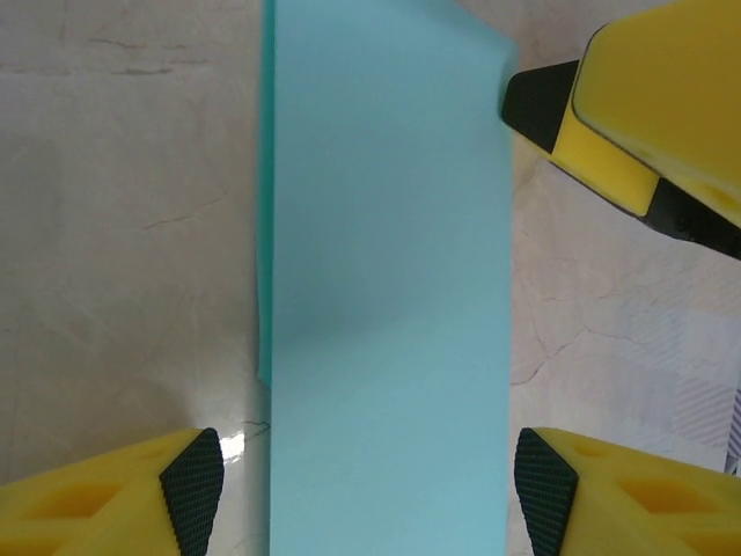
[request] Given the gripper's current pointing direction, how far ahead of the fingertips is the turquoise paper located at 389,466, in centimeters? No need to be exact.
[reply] 3 centimeters
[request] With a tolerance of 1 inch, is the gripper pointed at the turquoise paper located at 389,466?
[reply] No
